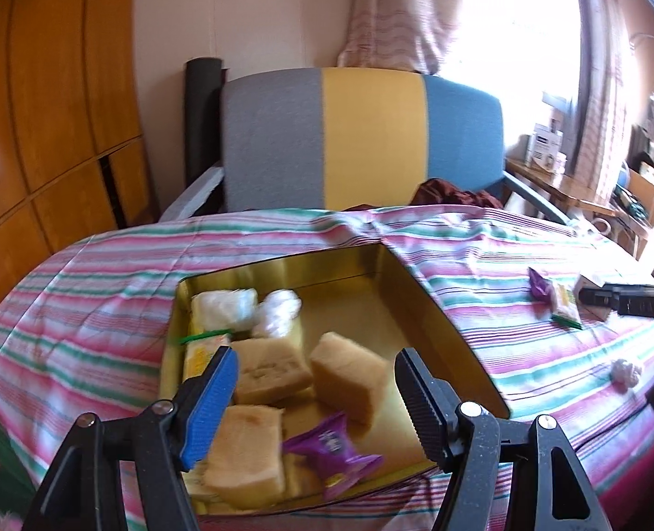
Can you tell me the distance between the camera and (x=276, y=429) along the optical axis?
183 mm

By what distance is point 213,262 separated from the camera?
1.446ft

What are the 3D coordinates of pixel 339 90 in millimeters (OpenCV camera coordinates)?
(52, -627, 881)

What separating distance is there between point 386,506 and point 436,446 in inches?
6.51

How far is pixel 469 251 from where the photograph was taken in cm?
44.6

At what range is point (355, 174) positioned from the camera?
3.236 feet

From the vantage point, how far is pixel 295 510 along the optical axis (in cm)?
14.5

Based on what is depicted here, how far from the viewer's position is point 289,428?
22.4cm

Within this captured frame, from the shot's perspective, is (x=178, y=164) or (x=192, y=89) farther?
(x=178, y=164)

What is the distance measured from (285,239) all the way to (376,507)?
0.42m

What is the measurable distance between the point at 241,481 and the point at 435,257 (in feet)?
1.36

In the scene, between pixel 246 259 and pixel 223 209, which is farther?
pixel 223 209

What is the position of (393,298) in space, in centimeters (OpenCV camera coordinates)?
(8.7, 4.3, 36.4)

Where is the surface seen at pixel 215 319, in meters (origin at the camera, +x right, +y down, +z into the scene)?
(-0.123, 0.059, 0.293)

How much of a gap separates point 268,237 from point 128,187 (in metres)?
0.95

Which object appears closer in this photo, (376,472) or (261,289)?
(376,472)

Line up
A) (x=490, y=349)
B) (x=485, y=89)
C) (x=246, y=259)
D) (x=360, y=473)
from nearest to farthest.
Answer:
1. (x=360, y=473)
2. (x=490, y=349)
3. (x=246, y=259)
4. (x=485, y=89)

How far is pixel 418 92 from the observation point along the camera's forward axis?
2.886ft

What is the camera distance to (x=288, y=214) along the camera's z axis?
543 mm

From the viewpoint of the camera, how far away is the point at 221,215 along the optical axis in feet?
1.73

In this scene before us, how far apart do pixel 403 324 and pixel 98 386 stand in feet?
1.26

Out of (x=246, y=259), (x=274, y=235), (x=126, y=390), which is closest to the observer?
(x=126, y=390)

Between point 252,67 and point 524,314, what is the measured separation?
1.29 m
